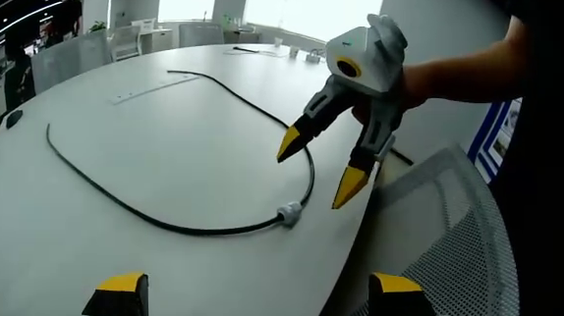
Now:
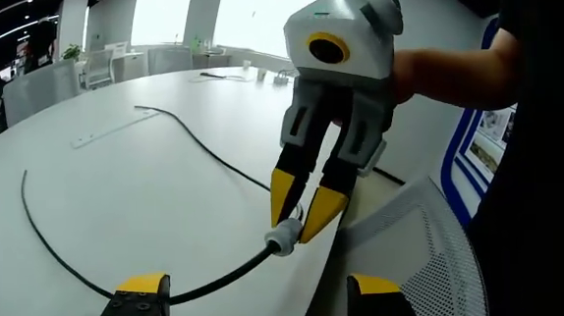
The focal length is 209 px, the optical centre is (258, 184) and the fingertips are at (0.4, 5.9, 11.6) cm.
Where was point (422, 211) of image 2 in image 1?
[452, 173]
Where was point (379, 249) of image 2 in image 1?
[411, 209]
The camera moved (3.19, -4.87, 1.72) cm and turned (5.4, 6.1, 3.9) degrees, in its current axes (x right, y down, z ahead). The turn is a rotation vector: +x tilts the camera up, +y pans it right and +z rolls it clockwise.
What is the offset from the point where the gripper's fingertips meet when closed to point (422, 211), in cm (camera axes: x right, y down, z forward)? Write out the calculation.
Match in image 1: (452, 173)
Lens distortion: too large to triangulate
Depth by eye ≈ 21.6 cm
Right of the camera ≈ 22.1 cm
Down from the camera ≈ 3.6 cm
From the fingertips = (right, down, depth) - fingertips = (22.1, 3.6, 21.6) - (0.4, 5.9, 11.6) = (21.7, -2.3, 10.0) cm
Between the fingers? no
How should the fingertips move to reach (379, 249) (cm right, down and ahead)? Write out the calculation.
Match in image 1: (411, 209)
Lens distortion: too large to triangulate
Depth by eye ≈ 25.8 cm
Right of the camera ≈ 17.9 cm
Down from the camera ≈ 9.5 cm
From the fingertips = (right, down, depth) - fingertips = (17.9, 9.5, 25.8) - (0.4, 5.9, 11.6) = (17.5, 3.6, 14.2) cm
Between the fingers? no
